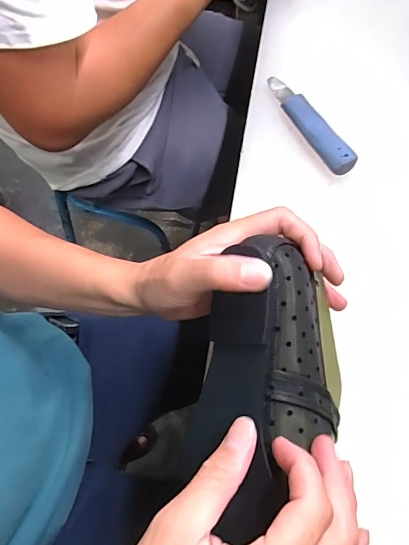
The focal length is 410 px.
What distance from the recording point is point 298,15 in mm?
636

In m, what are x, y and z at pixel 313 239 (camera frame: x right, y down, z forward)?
(0.083, -0.025, 0.309)

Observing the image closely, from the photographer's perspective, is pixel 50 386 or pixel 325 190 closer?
pixel 50 386

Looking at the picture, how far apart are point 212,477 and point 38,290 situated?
0.748ft

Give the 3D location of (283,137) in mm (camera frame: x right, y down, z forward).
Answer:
(96, -161, 495)

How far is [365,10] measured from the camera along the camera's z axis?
0.627 meters

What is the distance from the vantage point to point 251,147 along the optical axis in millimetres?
516

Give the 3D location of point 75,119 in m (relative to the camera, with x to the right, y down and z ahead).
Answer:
(-0.137, -0.163, 0.452)

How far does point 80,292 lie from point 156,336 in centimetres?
22.4

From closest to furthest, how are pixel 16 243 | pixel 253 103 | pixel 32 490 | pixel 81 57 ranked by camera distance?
pixel 32 490
pixel 16 243
pixel 81 57
pixel 253 103

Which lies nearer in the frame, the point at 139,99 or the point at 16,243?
the point at 16,243

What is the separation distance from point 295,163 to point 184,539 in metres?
0.410

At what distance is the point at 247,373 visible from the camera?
0.277 m

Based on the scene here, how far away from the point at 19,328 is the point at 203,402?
0.292m

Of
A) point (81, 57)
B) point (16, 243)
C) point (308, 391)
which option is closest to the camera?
point (308, 391)

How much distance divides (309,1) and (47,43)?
0.456m

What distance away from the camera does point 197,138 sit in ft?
2.146

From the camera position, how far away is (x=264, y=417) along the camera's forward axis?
0.270 metres

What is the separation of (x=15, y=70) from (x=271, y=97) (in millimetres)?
281

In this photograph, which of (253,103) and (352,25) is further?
(352,25)

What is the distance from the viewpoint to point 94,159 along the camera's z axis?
0.631m

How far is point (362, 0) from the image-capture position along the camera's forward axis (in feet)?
2.069

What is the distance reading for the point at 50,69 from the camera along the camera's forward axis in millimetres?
397
